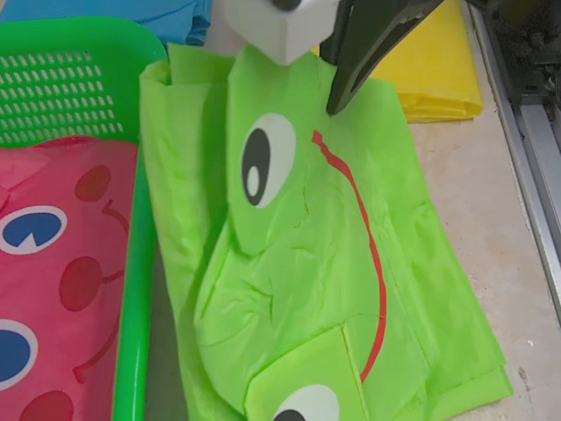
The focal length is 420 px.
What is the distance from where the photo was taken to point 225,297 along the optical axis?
16.8 centimetres

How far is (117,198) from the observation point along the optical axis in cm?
32.6

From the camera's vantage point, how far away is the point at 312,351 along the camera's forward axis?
8.09 inches

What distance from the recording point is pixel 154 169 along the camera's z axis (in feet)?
0.539

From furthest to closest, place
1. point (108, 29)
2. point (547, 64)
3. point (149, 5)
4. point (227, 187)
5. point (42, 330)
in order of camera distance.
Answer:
point (149, 5)
point (547, 64)
point (108, 29)
point (42, 330)
point (227, 187)

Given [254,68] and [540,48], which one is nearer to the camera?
[254,68]

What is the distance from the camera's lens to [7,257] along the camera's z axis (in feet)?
1.001

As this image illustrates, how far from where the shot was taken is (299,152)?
202mm

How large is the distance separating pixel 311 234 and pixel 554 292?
210mm

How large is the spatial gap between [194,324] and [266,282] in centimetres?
3.7

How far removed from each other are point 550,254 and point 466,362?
115 mm

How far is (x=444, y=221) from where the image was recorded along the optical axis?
0.338m

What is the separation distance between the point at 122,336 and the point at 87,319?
8.7 centimetres

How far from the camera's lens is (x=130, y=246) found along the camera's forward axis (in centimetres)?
22.8

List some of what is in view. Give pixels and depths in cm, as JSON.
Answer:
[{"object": "bright green basket", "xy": [31, 28], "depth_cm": 33.3}, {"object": "folded lime-green frog-face raincoat", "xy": [318, 284], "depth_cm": 21.5}]

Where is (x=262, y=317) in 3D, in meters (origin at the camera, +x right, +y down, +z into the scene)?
(-0.007, 0.045, 0.183)

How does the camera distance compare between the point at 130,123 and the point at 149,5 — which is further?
the point at 149,5

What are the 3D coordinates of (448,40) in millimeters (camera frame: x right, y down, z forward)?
(159, -147, 418)
